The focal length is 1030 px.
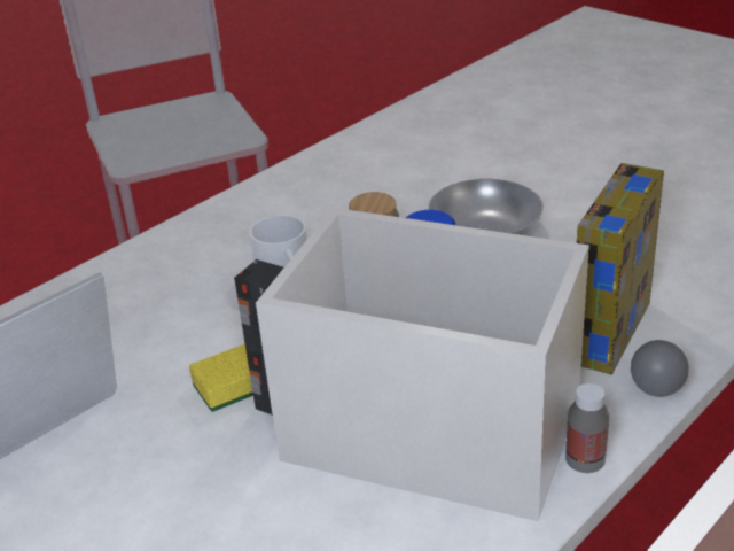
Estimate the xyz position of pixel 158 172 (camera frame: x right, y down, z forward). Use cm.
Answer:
(-55.2, -27.2, 275.9)

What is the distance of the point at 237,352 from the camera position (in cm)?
129.5

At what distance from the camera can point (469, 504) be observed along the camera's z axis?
110.0cm

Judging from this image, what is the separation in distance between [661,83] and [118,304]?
1.126 m

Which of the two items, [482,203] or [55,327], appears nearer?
[55,327]

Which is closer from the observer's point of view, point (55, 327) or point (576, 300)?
point (576, 300)

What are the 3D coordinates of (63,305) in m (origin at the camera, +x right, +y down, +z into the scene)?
(-0.333, 0.033, 1.145)

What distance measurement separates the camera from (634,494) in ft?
7.522

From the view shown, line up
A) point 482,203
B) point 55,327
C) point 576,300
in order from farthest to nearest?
1. point 482,203
2. point 55,327
3. point 576,300

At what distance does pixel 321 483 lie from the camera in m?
1.143

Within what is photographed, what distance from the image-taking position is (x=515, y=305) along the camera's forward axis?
1.171 m

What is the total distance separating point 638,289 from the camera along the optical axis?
1289 millimetres

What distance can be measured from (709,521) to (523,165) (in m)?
1.158

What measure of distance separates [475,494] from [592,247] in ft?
1.029

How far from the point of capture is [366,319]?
1.019 metres

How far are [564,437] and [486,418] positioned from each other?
0.591 ft

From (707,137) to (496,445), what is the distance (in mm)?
960

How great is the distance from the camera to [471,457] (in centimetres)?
106.1

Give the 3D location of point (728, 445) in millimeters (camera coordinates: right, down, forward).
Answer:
(847, 399, 2398)

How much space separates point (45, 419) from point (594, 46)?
4.633 ft

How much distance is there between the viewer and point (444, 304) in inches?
47.59

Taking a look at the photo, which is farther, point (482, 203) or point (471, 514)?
point (482, 203)

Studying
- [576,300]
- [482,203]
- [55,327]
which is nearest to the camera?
[576,300]
